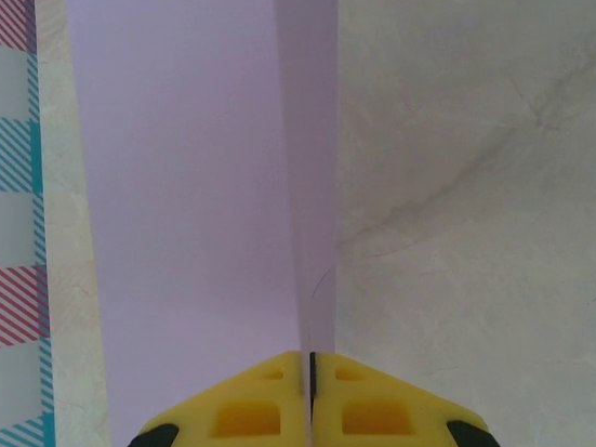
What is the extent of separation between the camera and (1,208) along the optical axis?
47.4 centimetres

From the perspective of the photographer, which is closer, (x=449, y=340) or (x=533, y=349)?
(x=533, y=349)

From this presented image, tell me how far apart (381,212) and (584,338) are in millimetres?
96

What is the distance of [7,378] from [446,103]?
0.521 metres

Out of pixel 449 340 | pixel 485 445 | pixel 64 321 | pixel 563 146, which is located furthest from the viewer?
pixel 64 321

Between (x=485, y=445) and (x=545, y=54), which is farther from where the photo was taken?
(x=545, y=54)

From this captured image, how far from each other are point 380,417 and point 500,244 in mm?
122

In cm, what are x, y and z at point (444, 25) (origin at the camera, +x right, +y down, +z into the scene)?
(6.4, -8.7, 18.2)

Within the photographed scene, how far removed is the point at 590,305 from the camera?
0.151 metres

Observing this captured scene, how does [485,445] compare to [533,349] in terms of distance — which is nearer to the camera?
[485,445]

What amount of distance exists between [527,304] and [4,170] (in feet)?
1.750

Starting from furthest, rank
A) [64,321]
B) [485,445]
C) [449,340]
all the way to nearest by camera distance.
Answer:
[64,321] > [449,340] > [485,445]

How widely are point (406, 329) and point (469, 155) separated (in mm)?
84

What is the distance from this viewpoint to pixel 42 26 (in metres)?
0.452

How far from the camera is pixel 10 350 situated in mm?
469

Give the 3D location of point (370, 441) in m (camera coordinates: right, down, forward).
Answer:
(0.010, 0.030, 0.059)

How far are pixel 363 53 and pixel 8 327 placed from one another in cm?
47.9

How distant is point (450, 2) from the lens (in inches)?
7.07

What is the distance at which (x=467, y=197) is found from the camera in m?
0.178

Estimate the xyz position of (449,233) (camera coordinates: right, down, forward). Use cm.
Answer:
(6.6, 0.4, 18.3)

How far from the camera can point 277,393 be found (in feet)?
0.238

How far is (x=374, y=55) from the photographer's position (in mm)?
203

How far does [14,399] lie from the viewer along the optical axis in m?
0.468
